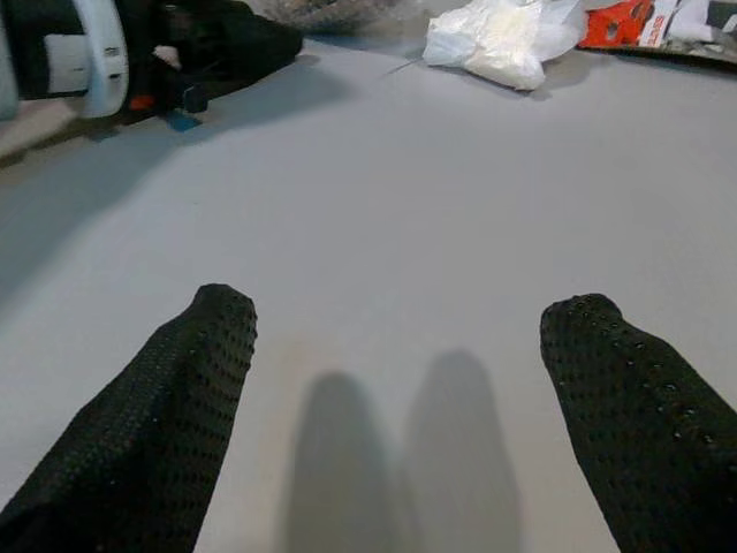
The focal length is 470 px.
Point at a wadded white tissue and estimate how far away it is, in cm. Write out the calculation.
Pixel: (500, 40)
Endpoints: (427, 44), (575, 44)
Size in pixels = 575 − 427 = 148 px
True size ≈ 7.3 cm
Depth = focal length × true size ÷ size in pixels = 470 × 7.3 ÷ 148 = 23.2 cm
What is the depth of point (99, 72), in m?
0.18
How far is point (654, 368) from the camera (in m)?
0.07
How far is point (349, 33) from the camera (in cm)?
27.9
